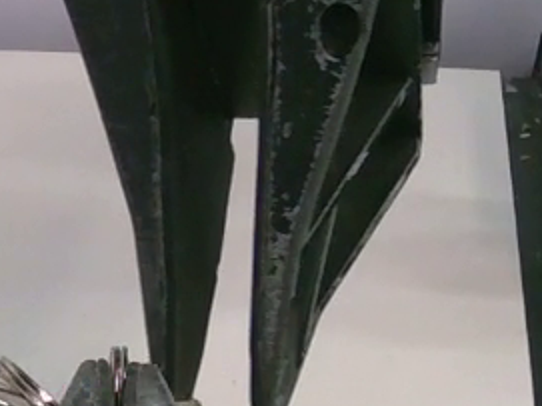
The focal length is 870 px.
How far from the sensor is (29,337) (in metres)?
0.44

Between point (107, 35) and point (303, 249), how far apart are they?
0.06 metres

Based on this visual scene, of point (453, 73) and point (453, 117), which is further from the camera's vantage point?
point (453, 73)

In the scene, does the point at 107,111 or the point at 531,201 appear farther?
the point at 531,201

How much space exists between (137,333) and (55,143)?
0.739 feet

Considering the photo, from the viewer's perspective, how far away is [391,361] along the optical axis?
43.6 centimetres

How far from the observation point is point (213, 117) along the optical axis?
19.8 centimetres

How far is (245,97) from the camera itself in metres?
0.21

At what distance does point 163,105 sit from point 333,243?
2.07 inches

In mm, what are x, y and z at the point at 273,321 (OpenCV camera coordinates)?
(0, 23, 170)

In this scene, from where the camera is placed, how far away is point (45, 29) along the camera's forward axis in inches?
32.14

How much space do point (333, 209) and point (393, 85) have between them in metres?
0.03

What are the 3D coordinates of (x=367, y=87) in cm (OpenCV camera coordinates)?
(1.9, -2.4, 18.7)

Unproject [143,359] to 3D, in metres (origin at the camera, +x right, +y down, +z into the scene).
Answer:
(-0.065, 0.079, 0.430)

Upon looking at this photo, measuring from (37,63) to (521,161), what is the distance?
401mm

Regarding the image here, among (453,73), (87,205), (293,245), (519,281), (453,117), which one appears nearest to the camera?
(293,245)

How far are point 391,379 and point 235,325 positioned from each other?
0.08 m

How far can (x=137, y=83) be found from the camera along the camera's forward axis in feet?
0.55

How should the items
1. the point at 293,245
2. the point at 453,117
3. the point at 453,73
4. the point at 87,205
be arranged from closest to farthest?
the point at 293,245
the point at 87,205
the point at 453,117
the point at 453,73

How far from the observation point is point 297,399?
411 millimetres

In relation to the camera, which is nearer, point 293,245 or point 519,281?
point 293,245

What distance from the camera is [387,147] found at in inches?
8.09

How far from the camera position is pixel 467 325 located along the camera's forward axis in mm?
460
